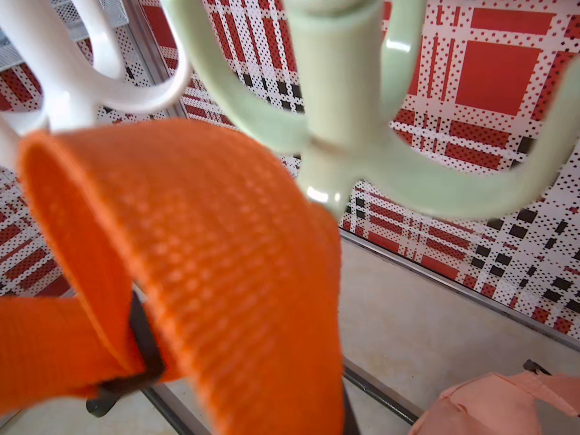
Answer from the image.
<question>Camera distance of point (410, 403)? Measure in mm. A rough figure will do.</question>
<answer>Point (410, 403) sits about 430 millimetres away.</answer>
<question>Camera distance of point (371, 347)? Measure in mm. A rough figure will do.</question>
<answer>Point (371, 347) sits about 491 millimetres away.</answer>
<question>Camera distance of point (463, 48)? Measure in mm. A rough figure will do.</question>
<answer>Point (463, 48) sits about 315 millimetres away.</answer>
